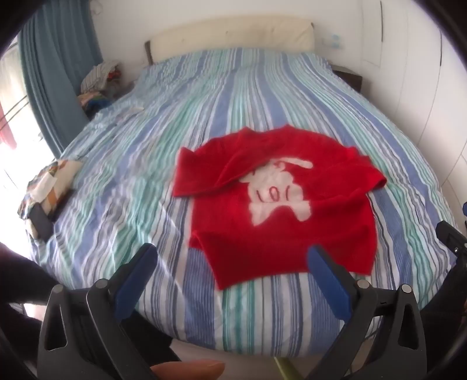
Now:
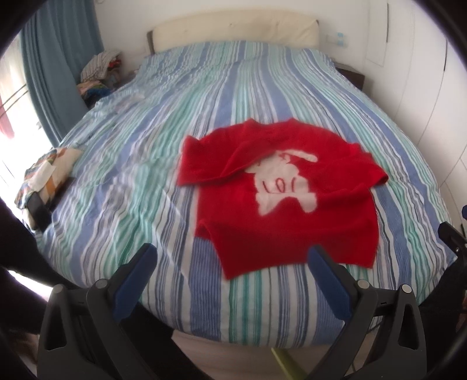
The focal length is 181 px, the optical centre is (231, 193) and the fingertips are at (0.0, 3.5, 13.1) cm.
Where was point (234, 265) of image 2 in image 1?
[227, 276]
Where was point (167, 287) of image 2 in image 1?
[162, 296]
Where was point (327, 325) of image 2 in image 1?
[323, 335]
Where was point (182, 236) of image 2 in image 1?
[177, 247]
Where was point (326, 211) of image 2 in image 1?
[321, 218]
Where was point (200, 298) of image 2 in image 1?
[194, 307]
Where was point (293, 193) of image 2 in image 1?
[287, 201]
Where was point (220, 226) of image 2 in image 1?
[213, 237]
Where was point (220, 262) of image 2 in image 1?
[213, 273]
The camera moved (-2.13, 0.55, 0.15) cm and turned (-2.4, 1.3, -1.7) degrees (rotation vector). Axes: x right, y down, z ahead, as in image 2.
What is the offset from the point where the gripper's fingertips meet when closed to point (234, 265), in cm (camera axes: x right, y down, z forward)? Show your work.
Match in image 1: (227, 276)
Lens distortion: too large to triangulate
Estimated depth ≈ 26.5 cm
Right of the camera ≈ 0.6 cm
Down from the camera ≈ 11.2 cm
From the fingertips = (right, down, depth) − fingertips = (0.6, 11.2, 26.5) − (0.0, 3.5, 13.1) = (0.6, 7.7, 13.4) cm
Between the fingers? no
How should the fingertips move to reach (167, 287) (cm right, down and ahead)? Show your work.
Match in image 1: (162, 296)
Lens distortion: too large to triangulate
Estimated depth ≈ 25.3 cm
Right of the camera ≈ -10.4 cm
Down from the camera ≈ 15.2 cm
From the fingertips = (right, down, depth) − fingertips = (-10.4, 15.2, 25.3) − (0.0, 3.5, 13.1) = (-10.4, 11.7, 12.2) cm
Between the fingers? no
